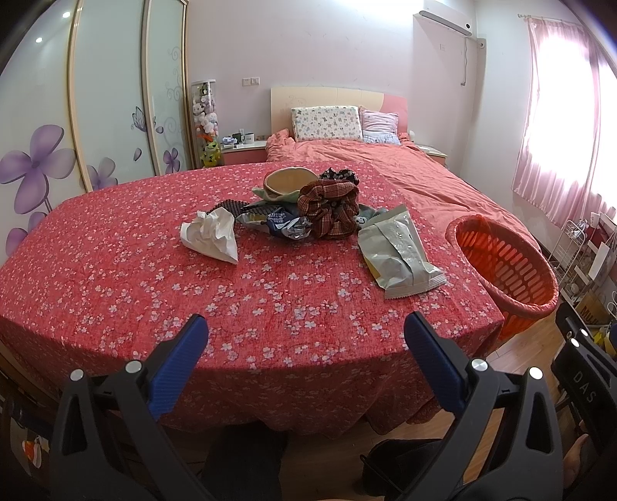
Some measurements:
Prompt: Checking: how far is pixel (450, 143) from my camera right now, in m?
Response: 2.358 m

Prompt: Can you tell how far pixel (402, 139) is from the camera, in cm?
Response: 208.6 cm

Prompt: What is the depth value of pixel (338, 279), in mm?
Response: 261 mm

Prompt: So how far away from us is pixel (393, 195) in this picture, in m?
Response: 0.449 m

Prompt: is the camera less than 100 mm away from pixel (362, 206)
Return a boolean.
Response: false

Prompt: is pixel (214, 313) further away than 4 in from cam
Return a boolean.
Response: true

